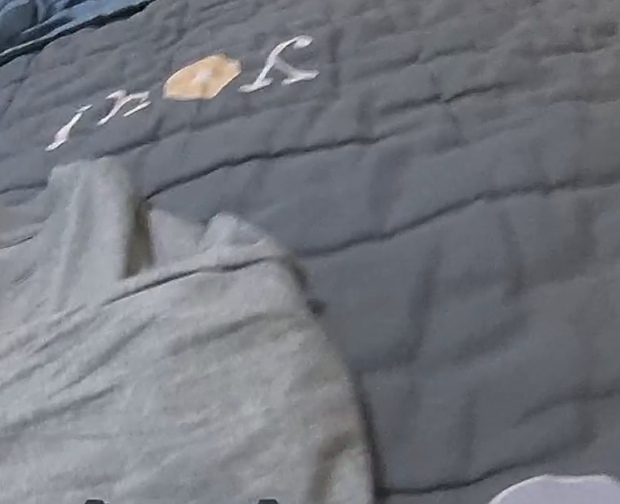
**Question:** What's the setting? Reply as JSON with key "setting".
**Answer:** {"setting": "a quilted cover, probably on a bed"}

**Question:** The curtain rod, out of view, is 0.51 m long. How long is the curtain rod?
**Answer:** 0.51 m long

**Question:** Estimate the distance between the camera and the spot at (492, 262).
**Answer:** about 243 millimetres

**Question:** Estimate the camera's range to the spot at (82, 69).
**Answer:** about 506 millimetres

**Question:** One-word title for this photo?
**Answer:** Fabrics

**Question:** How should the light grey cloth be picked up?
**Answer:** Pinch a raised fold of the cloth and lift it slowly, without catching the cover beneath.

**Question:** Could you tell me how far apart the point at (27, 396) and the grey quilted bedspread at (510, 155) really are?
**Answer:** about 251 millimetres

